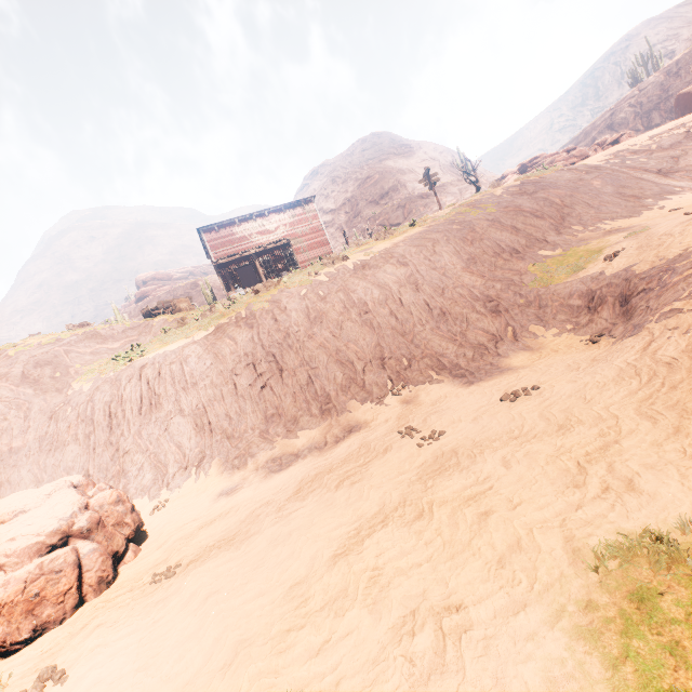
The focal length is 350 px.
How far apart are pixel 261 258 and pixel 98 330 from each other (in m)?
13.5

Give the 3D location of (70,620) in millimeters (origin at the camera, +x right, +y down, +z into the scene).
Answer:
(-4561, 4543, 5734)

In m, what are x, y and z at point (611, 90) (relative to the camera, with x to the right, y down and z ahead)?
(55.48, -53.44, 72.31)

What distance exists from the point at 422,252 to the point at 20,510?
14.5m

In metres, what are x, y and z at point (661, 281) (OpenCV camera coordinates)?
(6.90, -1.41, 7.58)

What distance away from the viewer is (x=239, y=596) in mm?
4621

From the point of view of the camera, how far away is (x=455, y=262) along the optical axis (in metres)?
14.1

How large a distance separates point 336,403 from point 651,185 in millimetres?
18217

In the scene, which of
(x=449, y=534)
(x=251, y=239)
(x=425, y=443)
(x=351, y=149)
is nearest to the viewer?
(x=449, y=534)

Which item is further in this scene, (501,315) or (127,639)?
(501,315)

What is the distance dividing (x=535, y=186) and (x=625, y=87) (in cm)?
8238

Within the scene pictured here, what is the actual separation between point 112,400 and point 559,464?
14.0m

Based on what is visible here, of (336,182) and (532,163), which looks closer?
(532,163)

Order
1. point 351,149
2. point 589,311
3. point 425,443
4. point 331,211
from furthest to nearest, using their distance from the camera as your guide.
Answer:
1. point 351,149
2. point 331,211
3. point 589,311
4. point 425,443

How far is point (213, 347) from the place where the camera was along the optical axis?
12773mm

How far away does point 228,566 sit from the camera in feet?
17.7

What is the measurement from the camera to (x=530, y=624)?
2.80m

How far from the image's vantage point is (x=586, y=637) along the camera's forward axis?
2.54m

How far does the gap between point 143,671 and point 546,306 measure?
12.5 metres

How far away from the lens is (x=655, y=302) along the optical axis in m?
7.28

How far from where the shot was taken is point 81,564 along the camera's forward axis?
6.18 meters

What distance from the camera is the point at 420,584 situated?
11.8 ft

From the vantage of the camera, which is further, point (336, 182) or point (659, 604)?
point (336, 182)
